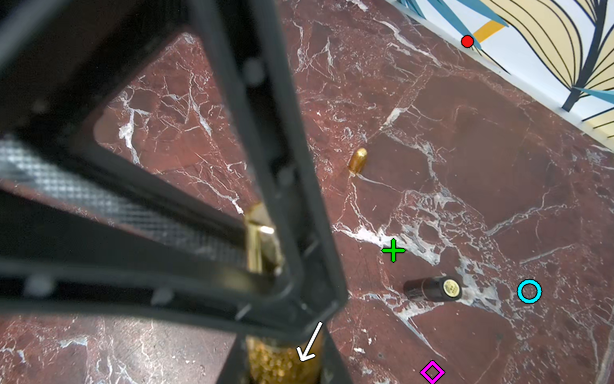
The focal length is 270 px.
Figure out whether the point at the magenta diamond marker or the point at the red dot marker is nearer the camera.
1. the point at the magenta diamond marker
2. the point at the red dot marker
1
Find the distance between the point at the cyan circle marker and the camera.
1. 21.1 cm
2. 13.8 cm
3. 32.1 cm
3
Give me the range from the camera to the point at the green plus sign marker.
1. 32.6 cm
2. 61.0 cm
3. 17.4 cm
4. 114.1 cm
1
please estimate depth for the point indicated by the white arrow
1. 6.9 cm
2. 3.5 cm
1
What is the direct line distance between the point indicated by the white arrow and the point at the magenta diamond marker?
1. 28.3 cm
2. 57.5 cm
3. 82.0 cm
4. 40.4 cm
1
